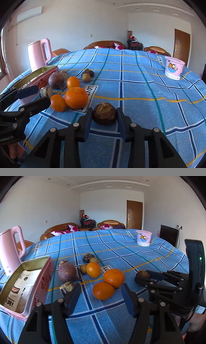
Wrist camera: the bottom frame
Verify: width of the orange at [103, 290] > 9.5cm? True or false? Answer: false
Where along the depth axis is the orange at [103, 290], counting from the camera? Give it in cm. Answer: 13.2cm
